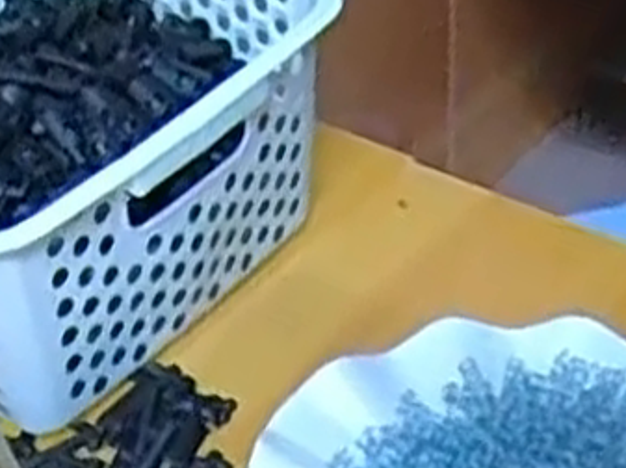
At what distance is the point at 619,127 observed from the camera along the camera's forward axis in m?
1.525

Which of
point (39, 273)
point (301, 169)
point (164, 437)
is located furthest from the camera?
point (301, 169)

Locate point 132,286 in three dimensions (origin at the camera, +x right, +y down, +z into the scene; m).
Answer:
(-0.068, 0.020, 0.511)

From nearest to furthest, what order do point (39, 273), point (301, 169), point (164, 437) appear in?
point (39, 273) → point (164, 437) → point (301, 169)

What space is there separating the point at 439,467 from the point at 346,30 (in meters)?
0.983

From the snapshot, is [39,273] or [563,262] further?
[563,262]

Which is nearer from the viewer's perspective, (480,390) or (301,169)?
(480,390)

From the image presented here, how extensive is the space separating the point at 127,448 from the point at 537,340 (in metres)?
0.159

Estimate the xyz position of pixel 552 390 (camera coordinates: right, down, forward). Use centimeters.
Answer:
(8.7, 5.7, 50.3)

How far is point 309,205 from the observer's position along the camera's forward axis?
629 mm

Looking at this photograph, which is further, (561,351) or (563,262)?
(563,262)

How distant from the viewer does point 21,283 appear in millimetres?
460

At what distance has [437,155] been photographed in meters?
1.575

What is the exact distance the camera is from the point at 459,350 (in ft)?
1.698

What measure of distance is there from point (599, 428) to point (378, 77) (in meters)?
1.016

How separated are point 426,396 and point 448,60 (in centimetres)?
95.8

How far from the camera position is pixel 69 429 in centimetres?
52.1

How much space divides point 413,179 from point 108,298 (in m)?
0.189

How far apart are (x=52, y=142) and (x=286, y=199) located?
0.351 feet

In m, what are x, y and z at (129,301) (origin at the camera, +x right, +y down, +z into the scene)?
(-0.070, 0.026, 0.513)

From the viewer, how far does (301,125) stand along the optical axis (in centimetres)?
56.8

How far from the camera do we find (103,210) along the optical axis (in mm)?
475

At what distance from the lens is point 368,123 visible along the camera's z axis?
1547 millimetres
